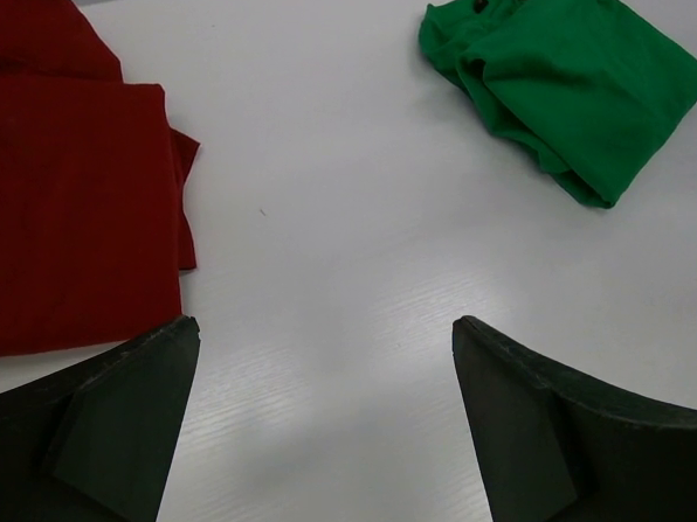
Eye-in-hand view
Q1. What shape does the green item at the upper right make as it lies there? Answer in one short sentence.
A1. It makes a roughly rectangular shape, lying at an angle with a bunched-up left side.

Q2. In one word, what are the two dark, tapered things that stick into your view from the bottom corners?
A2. Gripper

Q3. Tell me the distance from the viewpoint to the red t-shirt at (60, 186). Use centimetres.
A3. Roughly 28.9 centimetres.

Q4. Need depth of point (96, 56) from the camera. Use centimetres.
A4. The camera is 33.3 centimetres from point (96, 56).

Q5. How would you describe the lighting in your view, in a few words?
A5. Fairly dim, with soft reflections

